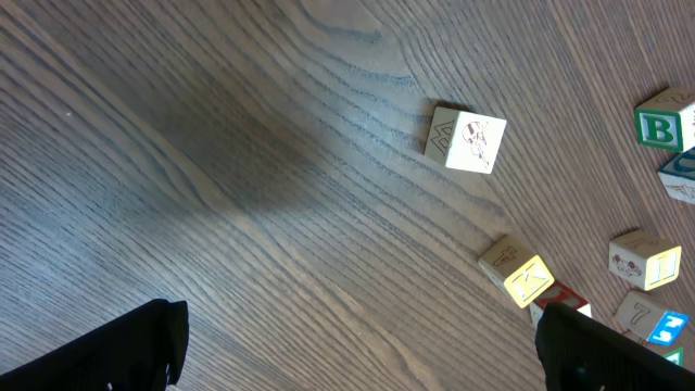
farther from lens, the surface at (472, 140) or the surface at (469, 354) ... the surface at (469, 354)
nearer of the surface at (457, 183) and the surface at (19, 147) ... the surface at (19, 147)
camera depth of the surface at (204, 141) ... 18.6 centimetres
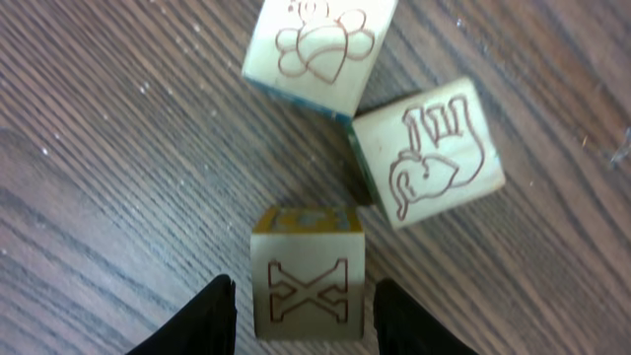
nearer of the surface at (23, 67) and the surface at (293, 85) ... the surface at (293, 85)
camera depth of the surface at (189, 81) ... 10.6 centimetres
